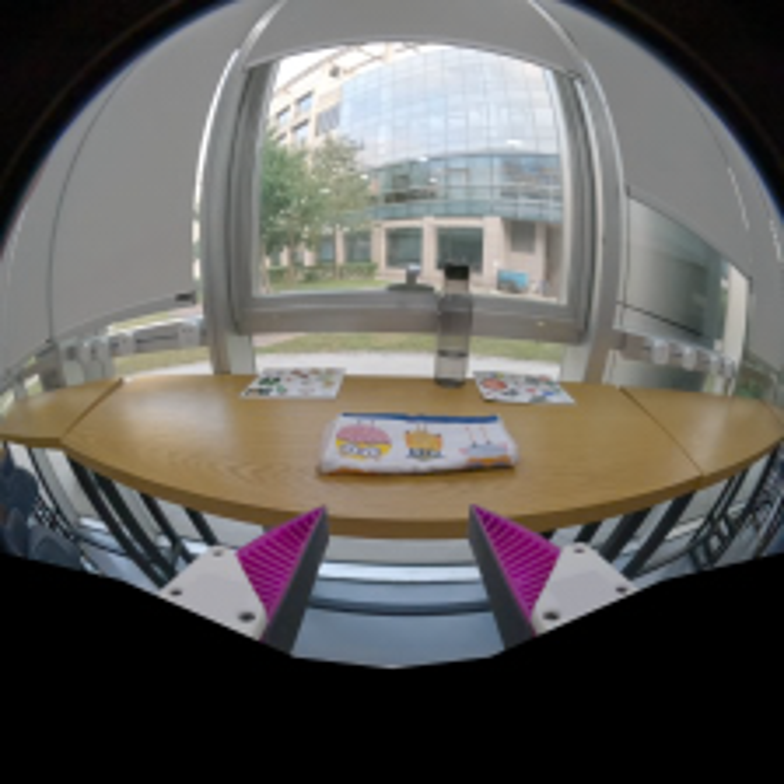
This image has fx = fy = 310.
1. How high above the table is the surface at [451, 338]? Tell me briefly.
Measured up from the table, the surface at [451, 338] is at 105 millimetres.
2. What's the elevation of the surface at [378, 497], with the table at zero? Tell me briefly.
The surface at [378, 497] is 0 millimetres above the table.
